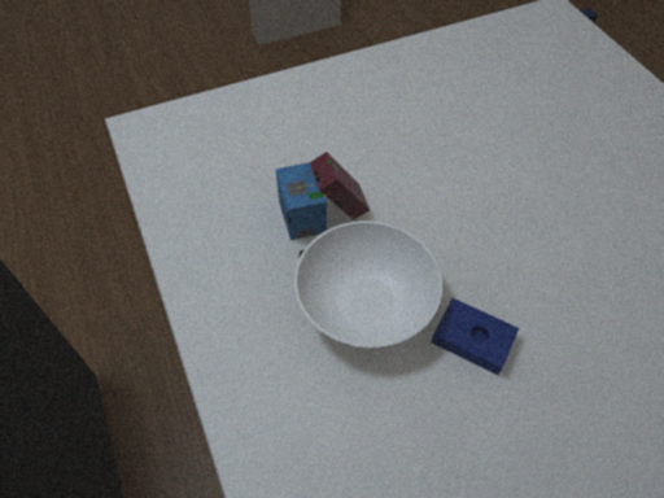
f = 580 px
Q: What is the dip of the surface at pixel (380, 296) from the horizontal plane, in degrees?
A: 0
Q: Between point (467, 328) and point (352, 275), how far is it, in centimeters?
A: 15.9
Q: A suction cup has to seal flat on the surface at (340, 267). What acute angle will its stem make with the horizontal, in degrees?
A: 50
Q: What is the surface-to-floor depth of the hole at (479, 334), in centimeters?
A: 1.2
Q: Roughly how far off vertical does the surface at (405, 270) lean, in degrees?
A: 43
